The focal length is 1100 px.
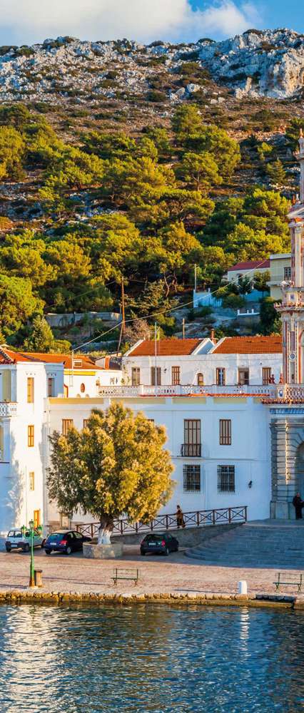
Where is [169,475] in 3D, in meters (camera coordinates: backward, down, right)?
(-53.28, 5.78, 0.85)

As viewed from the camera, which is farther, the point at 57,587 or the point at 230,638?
the point at 57,587

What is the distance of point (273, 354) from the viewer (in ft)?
234

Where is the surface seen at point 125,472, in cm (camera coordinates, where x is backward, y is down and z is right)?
(-4984, 525, -121)

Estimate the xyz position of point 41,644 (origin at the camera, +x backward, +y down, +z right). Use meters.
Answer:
(-36.28, 9.50, -3.65)

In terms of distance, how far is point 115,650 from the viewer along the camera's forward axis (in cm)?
3575

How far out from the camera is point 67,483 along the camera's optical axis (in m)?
51.6

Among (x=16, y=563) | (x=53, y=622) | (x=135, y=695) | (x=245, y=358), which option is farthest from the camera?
(x=245, y=358)

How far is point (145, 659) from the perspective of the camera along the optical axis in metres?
34.6

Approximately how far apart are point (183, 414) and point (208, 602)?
1787 cm

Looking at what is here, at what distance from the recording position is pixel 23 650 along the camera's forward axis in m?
35.6

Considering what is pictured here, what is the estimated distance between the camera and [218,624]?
38312 mm

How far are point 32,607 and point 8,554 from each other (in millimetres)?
11776

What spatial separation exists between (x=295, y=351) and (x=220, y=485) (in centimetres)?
792

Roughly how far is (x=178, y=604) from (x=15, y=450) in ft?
64.1

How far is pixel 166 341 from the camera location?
7612 centimetres

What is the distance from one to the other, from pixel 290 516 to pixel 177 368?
2192cm

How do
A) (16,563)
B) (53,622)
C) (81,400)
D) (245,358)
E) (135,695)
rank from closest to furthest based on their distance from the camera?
1. (135,695)
2. (53,622)
3. (16,563)
4. (81,400)
5. (245,358)

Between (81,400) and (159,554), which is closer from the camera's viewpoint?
(159,554)

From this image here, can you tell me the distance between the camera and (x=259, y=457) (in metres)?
56.2

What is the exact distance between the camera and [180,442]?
191ft

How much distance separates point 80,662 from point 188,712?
18.0 ft

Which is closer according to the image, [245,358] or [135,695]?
[135,695]
